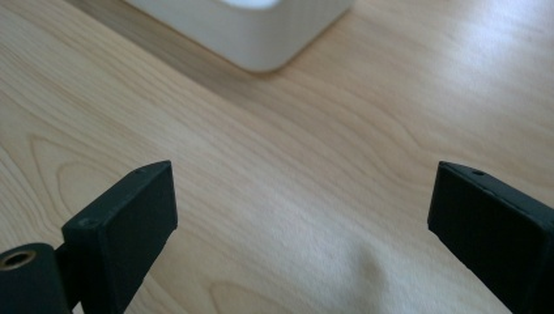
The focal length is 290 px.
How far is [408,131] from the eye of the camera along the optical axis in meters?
0.16

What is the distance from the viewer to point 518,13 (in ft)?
0.74

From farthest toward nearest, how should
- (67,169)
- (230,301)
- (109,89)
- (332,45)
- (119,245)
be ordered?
(332,45) > (109,89) > (67,169) > (230,301) > (119,245)

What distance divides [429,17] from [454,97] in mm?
85

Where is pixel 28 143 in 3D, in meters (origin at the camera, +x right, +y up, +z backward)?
(-0.133, 0.007, -0.151)

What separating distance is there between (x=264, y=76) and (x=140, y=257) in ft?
0.45

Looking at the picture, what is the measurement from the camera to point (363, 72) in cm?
18.5

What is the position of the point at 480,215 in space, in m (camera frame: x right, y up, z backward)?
(0.053, -0.015, -0.074)

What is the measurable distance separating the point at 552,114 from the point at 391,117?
0.10 metres

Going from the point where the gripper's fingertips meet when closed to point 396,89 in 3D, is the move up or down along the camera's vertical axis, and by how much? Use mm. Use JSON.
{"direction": "up", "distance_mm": 49}

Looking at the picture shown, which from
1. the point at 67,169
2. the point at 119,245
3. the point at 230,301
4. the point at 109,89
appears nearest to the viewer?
the point at 119,245

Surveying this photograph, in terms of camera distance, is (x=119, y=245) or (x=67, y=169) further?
(x=67, y=169)

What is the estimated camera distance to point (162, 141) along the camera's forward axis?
0.15 metres

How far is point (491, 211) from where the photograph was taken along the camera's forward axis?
0.07 m

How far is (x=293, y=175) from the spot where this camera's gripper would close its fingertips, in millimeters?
32

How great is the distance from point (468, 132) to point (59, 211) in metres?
0.22

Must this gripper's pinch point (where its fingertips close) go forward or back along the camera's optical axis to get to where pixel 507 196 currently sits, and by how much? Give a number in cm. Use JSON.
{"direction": "back", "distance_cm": 4.3}

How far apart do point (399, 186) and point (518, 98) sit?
0.11 metres

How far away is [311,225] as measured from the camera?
130mm

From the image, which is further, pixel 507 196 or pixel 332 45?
pixel 332 45

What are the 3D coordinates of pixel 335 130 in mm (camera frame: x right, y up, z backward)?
(33, 15, -160)

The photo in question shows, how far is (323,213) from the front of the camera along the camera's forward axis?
0.438 ft

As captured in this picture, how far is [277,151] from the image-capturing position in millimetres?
152

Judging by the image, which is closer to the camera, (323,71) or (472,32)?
(323,71)

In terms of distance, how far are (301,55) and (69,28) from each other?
16.9cm

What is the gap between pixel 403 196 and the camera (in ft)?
0.46

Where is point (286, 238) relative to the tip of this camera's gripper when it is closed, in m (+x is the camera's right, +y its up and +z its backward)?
(-0.004, -0.030, -0.015)
